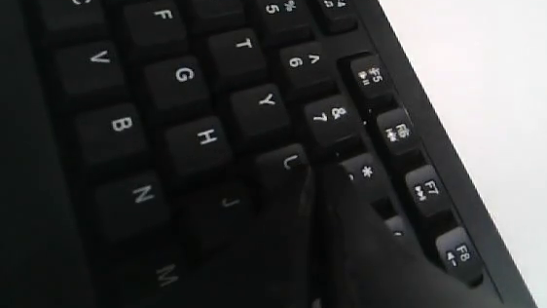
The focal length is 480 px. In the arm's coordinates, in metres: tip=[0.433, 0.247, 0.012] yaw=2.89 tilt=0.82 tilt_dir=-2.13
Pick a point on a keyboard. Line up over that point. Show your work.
Keyboard: at (200, 47)
Spot straight below the gripper: (308, 229)
Gap right in the image ≈ -0.032 m
Gap up in the image ≈ 0.050 m
Image right, in the arm's axes = (cos(yaw), sin(yaw)) = (cos(2.89), sin(2.89)) = (-0.969, 0.249)
Image up, in the arm's axes = (-sin(yaw), cos(yaw)) = (-0.249, -0.969)
Move = gap right × image right + gap up × image up = -0.032 × (-0.969, 0.249) + 0.050 × (-0.249, -0.969) = (0.019, -0.056) m
New position = tip + move = (0.433, 0.247) + (0.019, -0.056) = (0.452, 0.191) m
Distance to move = √(0.019² + (-0.056)²) = 0.059 m
Already lined up (within 0.02 m)? 0.059 ≥ 0.02, so no
